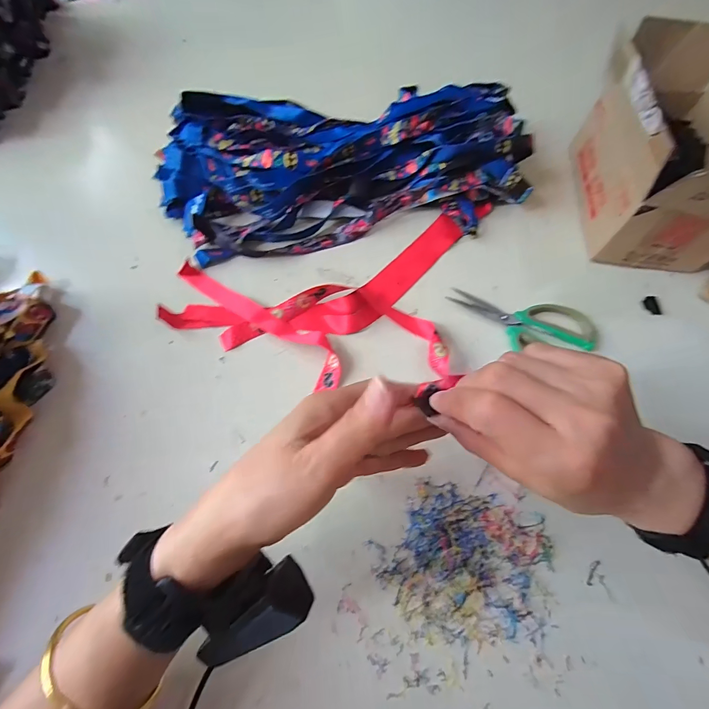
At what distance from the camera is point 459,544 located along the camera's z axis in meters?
0.281

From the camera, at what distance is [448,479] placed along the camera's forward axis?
307mm

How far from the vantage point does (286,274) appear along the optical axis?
0.400 metres

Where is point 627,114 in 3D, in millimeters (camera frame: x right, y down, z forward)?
(271, -238, 352)

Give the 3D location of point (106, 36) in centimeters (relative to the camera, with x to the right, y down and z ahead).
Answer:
(-41.7, -53.5, 59.6)

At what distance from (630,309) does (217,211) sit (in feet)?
1.594

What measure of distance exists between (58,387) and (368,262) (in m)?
0.334

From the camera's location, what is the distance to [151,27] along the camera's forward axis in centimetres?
61.2

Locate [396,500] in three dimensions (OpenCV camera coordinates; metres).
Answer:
(0.035, 0.123, 0.298)

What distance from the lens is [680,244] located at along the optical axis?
37.2 centimetres

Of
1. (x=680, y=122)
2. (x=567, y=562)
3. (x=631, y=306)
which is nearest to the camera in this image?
(x=567, y=562)

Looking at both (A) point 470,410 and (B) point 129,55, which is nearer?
(A) point 470,410

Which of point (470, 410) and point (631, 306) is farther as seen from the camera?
point (631, 306)

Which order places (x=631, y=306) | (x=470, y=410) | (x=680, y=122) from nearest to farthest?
(x=470, y=410) < (x=631, y=306) < (x=680, y=122)

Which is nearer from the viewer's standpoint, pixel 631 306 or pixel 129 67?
pixel 631 306

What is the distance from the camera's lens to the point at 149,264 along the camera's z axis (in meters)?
0.707

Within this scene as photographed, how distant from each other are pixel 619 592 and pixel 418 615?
6.10 inches

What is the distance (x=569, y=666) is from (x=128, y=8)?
106.9cm

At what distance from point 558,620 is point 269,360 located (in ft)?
1.042

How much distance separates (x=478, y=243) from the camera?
1.375 ft

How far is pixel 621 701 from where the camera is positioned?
0.244 m

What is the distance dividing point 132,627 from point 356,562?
161mm

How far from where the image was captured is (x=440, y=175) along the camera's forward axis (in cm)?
40.7
